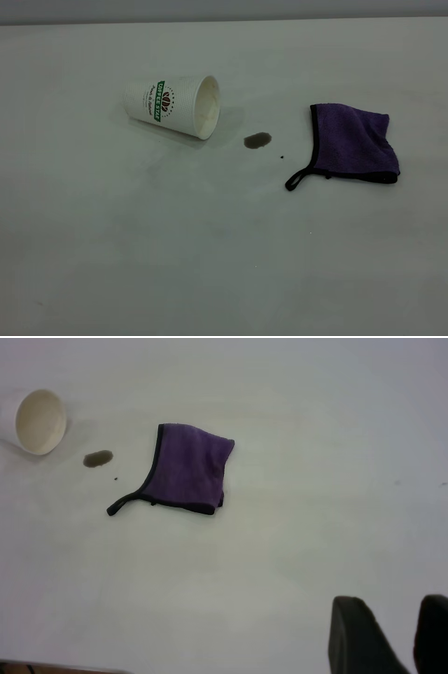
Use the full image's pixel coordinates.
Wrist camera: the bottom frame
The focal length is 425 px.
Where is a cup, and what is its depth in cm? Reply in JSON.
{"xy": [38, 421], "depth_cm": 61.2}
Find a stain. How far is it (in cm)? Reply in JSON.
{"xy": [97, 459], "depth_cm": 59.5}
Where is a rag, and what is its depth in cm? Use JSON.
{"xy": [189, 471], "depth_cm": 56.4}
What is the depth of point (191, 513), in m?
0.543
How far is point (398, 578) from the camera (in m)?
0.487
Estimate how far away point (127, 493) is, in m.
0.563
